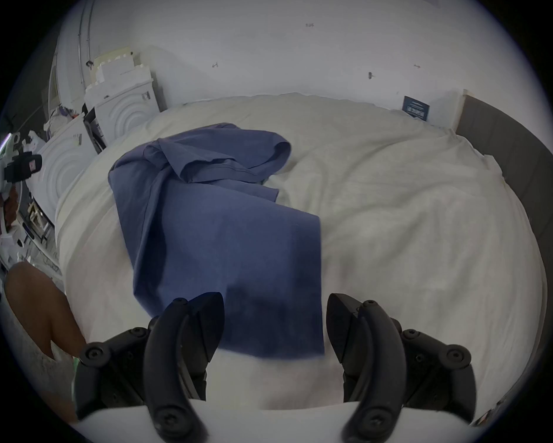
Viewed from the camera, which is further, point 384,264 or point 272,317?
point 384,264

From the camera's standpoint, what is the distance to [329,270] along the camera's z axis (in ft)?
0.411

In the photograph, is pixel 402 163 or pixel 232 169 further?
pixel 402 163

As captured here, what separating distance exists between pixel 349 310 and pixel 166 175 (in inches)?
9.11

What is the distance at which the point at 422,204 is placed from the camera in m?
0.158

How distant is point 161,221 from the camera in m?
0.152

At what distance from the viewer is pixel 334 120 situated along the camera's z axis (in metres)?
0.345

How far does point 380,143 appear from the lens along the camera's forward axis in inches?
9.87

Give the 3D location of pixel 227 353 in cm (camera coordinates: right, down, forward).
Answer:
(-3.6, 9.4, 9.2)

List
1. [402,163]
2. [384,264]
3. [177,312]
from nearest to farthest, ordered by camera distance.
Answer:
[177,312] → [384,264] → [402,163]

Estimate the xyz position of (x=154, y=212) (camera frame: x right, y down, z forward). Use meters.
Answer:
(-0.133, -0.010, 0.151)

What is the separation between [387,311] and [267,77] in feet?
3.813

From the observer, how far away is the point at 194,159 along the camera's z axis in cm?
17.5

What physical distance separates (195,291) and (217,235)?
0.053 metres

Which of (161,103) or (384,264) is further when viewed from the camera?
(161,103)

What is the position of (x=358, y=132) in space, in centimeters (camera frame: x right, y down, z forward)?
(17.2, -18.8, 29.2)

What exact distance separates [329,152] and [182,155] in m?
0.206

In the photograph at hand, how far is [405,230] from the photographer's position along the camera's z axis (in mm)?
140

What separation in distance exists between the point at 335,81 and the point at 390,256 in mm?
1006

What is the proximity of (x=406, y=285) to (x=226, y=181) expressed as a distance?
0.671 feet

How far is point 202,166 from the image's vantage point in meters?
0.174

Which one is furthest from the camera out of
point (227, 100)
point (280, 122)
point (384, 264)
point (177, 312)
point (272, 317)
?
point (227, 100)

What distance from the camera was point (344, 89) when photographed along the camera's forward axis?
69.2 cm
